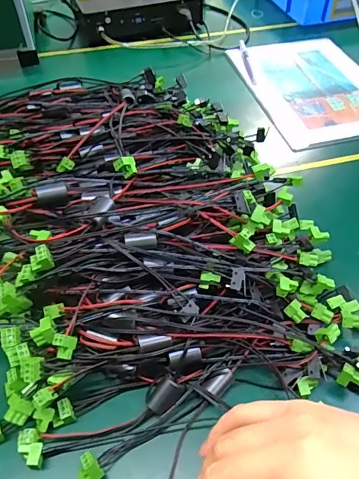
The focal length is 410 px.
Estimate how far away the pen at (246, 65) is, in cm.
74.1
